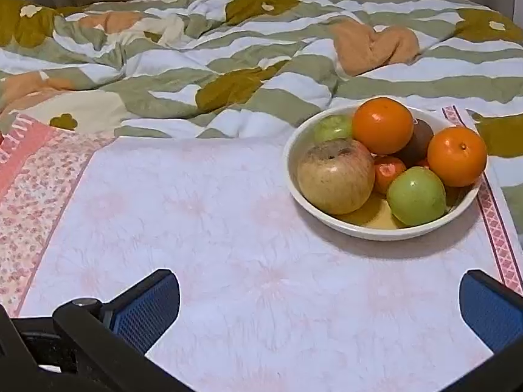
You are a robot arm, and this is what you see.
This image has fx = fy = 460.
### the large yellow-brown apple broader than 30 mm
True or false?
True.

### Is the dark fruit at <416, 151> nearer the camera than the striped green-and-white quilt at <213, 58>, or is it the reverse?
dark fruit

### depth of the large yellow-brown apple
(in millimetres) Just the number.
397

